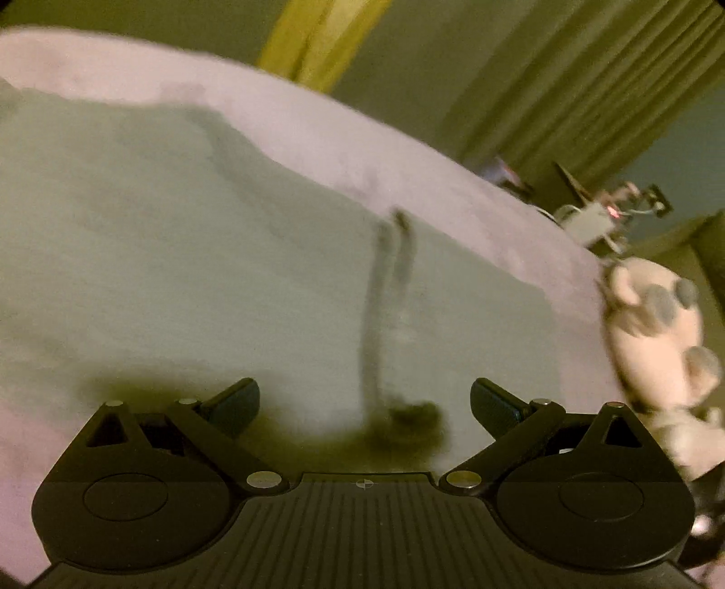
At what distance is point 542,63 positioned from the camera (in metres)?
0.957

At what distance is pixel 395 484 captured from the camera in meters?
0.061

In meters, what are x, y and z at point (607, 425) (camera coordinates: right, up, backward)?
(0.067, -0.033, -0.072)

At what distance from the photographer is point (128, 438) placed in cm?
6.7

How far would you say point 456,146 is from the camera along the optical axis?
1.331 m

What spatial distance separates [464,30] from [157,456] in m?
1.363

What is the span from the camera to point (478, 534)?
4.6 centimetres

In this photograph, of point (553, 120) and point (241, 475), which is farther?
point (553, 120)

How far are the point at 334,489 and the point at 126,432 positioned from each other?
0.058 metres

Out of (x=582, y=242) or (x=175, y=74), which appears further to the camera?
(x=582, y=242)

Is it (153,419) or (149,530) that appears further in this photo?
(153,419)

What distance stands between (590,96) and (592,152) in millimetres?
342

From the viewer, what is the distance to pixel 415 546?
45mm

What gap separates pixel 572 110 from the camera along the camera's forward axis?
1.125 m

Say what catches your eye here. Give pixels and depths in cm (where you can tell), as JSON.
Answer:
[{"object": "dark drawstring", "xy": [375, 326]}, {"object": "pale pink blanket", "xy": [408, 150], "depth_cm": 48.9}, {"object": "yellow curtain panel", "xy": [316, 41], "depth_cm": 85.9}]

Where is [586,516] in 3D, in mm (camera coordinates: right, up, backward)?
(40, -39, -44)

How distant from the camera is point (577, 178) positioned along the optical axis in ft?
4.761

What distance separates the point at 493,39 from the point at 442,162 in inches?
34.92
